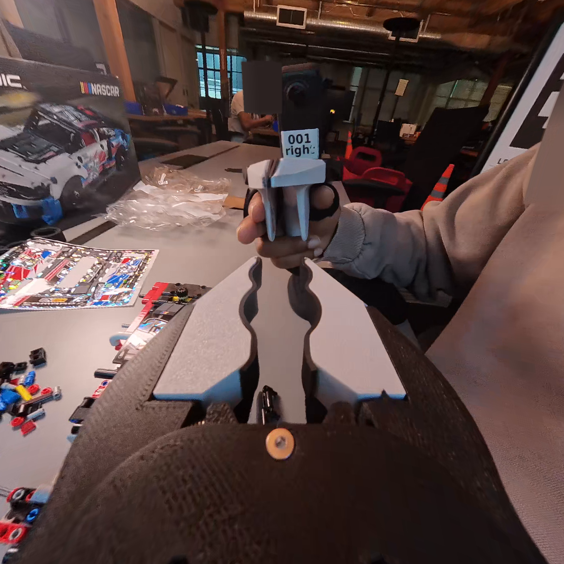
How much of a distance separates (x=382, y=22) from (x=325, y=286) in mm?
7290

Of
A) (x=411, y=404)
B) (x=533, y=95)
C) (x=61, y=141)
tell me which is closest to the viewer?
(x=411, y=404)

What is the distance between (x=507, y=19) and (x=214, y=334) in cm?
750.8

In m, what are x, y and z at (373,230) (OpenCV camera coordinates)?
(0.114, -0.064, 0.294)

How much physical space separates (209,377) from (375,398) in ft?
0.15

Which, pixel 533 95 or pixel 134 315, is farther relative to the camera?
pixel 533 95

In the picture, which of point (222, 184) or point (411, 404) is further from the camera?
point (222, 184)

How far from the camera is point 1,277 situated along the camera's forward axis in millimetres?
329

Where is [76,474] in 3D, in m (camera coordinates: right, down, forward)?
(-0.042, 0.040, 0.049)

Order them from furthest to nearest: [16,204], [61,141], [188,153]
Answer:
[188,153] → [61,141] → [16,204]

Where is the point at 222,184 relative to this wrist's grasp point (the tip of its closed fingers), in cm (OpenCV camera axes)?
(-16.7, -25.7, 50.8)

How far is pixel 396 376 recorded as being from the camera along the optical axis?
68mm

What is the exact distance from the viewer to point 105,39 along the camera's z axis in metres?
2.96

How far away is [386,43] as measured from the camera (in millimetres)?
4859

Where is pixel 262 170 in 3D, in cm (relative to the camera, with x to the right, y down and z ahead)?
(-1.2, -6.6, 13.9)

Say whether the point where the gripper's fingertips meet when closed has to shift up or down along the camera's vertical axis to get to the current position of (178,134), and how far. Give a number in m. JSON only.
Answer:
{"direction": "up", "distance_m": 1.546}

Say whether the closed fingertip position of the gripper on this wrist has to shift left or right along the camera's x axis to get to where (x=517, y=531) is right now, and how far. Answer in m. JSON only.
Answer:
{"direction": "right", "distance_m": 0.042}

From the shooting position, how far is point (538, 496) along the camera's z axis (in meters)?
0.15

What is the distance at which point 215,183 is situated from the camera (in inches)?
26.13

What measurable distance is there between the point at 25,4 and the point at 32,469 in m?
5.24

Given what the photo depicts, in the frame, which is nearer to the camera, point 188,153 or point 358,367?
point 358,367

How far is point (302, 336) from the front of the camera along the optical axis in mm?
316

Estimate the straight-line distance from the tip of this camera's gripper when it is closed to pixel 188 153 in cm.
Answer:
120.1

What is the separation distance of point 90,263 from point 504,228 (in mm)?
588

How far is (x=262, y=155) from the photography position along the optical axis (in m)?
1.26

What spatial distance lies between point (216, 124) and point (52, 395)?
334.8cm

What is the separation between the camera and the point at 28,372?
0.24m
